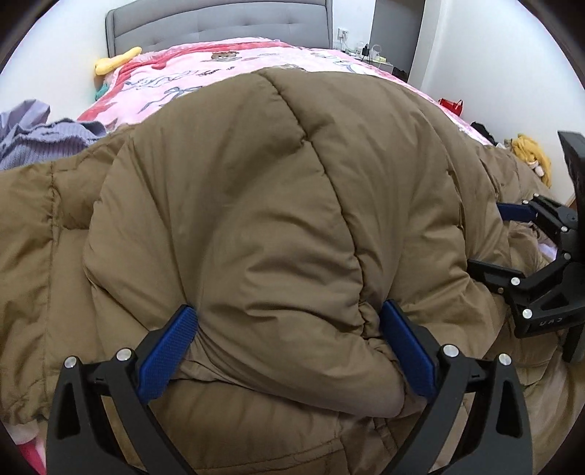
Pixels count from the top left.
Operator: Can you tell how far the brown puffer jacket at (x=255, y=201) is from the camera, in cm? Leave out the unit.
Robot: 9.0
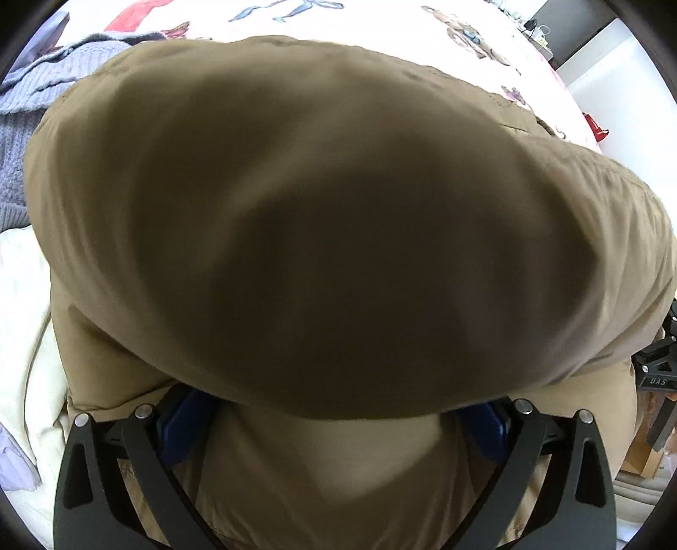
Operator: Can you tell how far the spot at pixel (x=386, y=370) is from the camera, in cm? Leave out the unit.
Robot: 6.3
